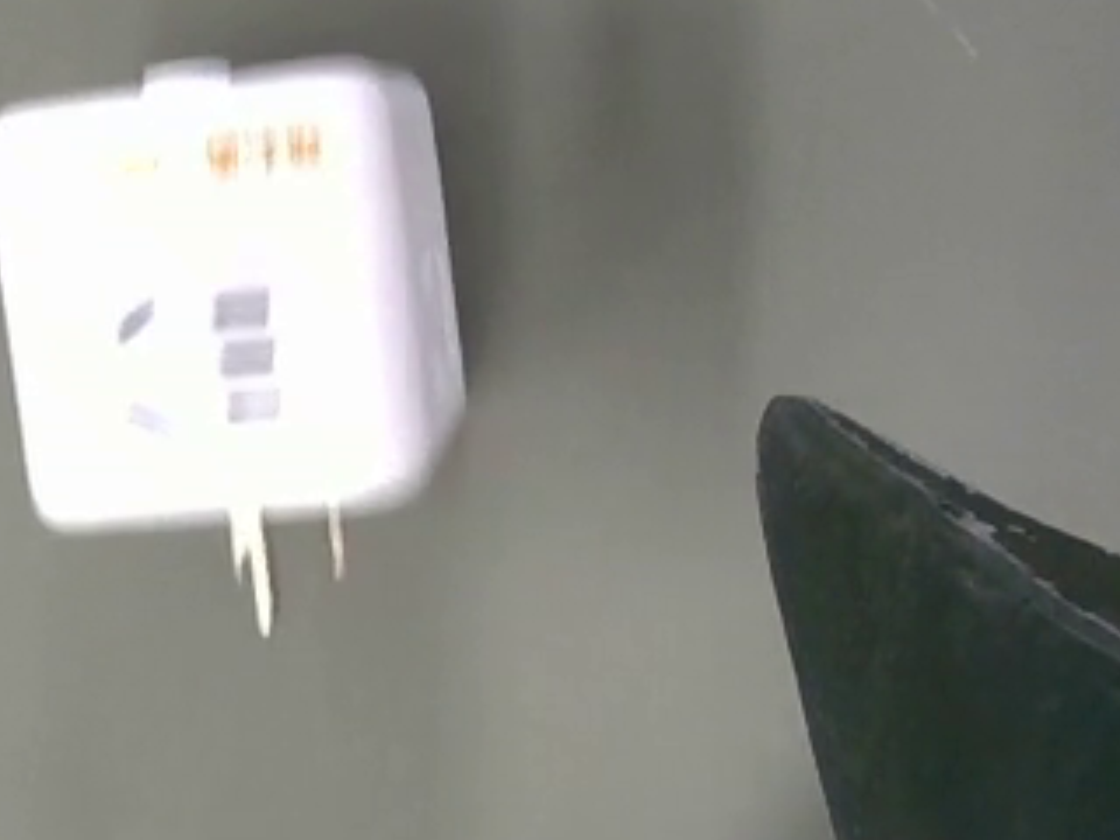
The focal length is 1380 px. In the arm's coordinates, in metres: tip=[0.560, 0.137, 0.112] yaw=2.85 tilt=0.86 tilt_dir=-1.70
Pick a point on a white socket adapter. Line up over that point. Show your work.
White socket adapter: pixel (229, 299)
Going straight down, the gripper lands at: (388, 388)
Gap right in the image ≈ -0.020 m
Gap up in the image ≈ 0.012 m
Image right, in the arm's axes = (cos(yaw), sin(yaw)) = (cos(2.85), sin(2.85)) = (-0.958, 0.287)
Image up, in the arm's axes = (-sin(yaw), cos(yaw)) = (-0.287, -0.958)
Move = gap right · image right + gap up · image up = -0.020 · (-0.958, 0.287) + 0.012 · (-0.287, -0.958) = (0.016, -0.017) m
Target = tip + move = (0.560, 0.137) + (0.016, -0.017) = (0.576, 0.120) m
Length of the move = √(0.016² + (-0.017)²) = 0.023 m
Lined up to begin with (within 0.02 m)? 0.023 ≥ 0.02, so no
